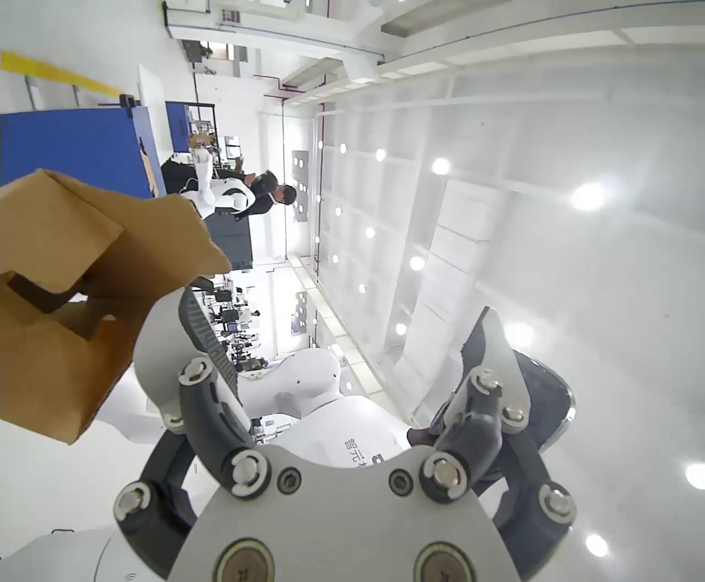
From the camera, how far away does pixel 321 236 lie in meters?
7.827

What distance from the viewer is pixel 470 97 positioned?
3.663 m

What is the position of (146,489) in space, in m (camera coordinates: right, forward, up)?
(-0.051, 0.064, -0.049)

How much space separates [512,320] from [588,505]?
7.872 ft

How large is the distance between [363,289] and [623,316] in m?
4.921

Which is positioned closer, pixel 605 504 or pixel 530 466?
pixel 530 466

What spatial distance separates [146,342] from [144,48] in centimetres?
565.6

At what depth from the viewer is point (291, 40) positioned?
14.972 ft

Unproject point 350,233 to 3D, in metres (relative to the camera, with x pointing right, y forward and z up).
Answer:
(0.178, 6.742, 1.652)

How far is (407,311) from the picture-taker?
6.085 meters

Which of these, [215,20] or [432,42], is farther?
[215,20]

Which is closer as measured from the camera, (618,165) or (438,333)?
(618,165)

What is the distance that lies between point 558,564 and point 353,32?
8956 mm

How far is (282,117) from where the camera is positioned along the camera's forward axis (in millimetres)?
6793

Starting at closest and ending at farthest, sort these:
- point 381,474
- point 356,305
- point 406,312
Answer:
1. point 381,474
2. point 406,312
3. point 356,305

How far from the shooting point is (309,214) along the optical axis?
7.640 metres

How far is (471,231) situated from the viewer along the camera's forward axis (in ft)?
13.953

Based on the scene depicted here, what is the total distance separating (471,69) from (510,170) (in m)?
1.607

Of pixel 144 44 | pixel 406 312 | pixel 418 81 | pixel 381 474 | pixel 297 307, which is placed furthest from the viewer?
pixel 297 307

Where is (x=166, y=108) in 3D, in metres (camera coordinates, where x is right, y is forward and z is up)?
(-1.516, 2.129, 1.622)

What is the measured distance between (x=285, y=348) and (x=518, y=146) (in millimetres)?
7010

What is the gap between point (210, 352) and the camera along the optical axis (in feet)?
0.286

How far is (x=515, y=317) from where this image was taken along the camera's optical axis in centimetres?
376.2
